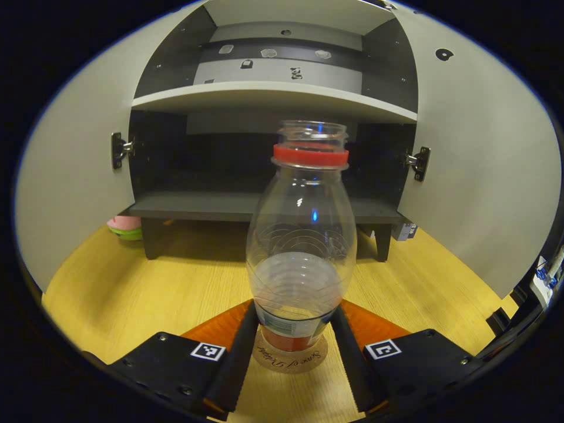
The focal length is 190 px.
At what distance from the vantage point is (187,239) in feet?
1.156

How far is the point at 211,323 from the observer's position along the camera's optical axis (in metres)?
0.097

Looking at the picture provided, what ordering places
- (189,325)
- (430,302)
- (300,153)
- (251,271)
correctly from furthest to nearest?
(430,302) → (189,325) → (251,271) → (300,153)

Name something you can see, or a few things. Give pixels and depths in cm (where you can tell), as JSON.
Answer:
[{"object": "wooden tabletop", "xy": [154, 281], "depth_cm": 23.8}, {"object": "clear plastic bottle", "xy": [302, 247]}, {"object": "open cabinet", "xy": [272, 100], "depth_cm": 25.0}, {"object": "round cork coaster", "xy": [291, 359]}]

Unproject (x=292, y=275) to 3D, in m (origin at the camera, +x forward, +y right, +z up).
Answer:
(0.078, 0.004, -0.032)

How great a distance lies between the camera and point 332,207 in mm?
75

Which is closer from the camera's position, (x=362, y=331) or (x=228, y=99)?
(x=362, y=331)

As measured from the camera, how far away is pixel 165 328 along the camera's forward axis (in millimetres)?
167

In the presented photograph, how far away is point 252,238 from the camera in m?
0.086

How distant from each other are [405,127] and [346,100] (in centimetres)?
14.1

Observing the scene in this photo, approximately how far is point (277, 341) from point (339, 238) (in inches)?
4.21

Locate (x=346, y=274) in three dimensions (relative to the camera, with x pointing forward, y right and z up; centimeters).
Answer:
(8.5, 3.2, -3.6)

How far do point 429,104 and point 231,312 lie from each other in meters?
0.384

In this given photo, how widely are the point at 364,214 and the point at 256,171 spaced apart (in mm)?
279

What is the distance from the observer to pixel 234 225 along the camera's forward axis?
41.0 cm

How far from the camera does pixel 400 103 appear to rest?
0.851ft

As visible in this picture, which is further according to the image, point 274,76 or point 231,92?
point 274,76

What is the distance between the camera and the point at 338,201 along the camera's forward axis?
0.076 meters
